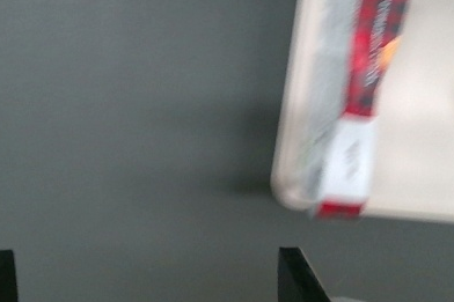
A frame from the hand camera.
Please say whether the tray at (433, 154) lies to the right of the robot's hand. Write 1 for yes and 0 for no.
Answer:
1
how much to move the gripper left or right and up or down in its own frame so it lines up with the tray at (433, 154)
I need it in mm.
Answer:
Right 293mm and down 52mm.
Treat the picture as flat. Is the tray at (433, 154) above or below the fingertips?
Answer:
Above.
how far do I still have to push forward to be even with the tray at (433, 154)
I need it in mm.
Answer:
317mm.
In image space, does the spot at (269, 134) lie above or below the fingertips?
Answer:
Above.
